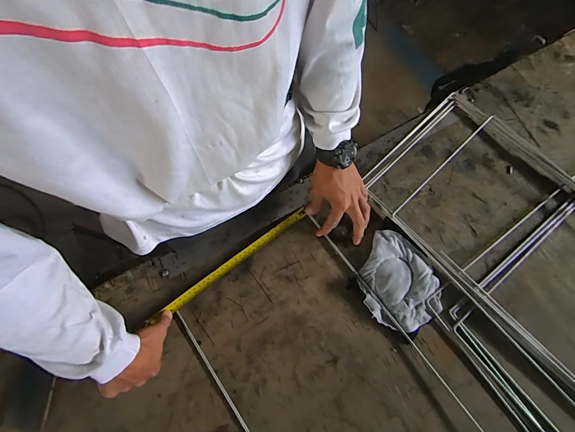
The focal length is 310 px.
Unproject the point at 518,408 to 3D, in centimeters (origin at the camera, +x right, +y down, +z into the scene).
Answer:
(38.6, 32.0, 51.7)

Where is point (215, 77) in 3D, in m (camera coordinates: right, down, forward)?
(-0.052, -0.100, 0.224)

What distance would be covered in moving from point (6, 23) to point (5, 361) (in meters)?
0.624

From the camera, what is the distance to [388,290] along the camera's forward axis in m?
0.545

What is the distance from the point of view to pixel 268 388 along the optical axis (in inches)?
20.44

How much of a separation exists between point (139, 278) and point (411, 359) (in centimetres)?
50.2

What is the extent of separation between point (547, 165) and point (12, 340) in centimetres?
87.1

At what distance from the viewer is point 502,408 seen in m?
0.517

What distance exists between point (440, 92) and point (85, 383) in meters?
1.331

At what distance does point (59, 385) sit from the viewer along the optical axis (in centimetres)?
51.5

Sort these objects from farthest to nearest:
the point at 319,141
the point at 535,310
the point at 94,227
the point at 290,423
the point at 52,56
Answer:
the point at 94,227 → the point at 535,310 → the point at 290,423 → the point at 319,141 → the point at 52,56

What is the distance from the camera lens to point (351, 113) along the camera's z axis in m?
0.437

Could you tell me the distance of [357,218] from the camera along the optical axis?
0.533 meters

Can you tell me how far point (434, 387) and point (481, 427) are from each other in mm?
87

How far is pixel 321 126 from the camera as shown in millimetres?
438

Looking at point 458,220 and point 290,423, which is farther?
point 458,220

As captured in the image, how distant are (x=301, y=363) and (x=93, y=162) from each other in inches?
17.65

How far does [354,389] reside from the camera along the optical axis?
20.52 inches

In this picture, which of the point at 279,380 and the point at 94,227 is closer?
the point at 279,380

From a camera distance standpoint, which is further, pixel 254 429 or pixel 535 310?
pixel 535 310

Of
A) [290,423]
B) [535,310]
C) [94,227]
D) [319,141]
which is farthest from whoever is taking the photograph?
[94,227]

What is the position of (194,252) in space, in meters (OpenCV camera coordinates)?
(-0.173, 0.069, 0.577)

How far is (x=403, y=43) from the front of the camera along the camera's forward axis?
64.24 inches
